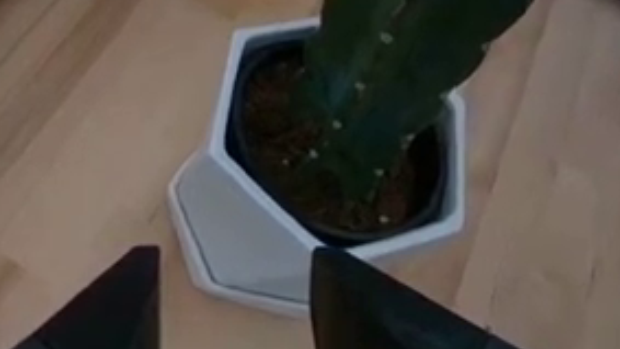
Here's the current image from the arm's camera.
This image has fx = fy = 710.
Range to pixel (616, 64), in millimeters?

roughly 689 millimeters

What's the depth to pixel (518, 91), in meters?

roughly 0.626 meters

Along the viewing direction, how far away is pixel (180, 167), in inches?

roughly 16.8 inches

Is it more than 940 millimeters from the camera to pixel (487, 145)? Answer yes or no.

no

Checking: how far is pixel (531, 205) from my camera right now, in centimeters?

roughly 57.9 centimeters

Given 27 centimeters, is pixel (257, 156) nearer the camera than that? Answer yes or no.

no

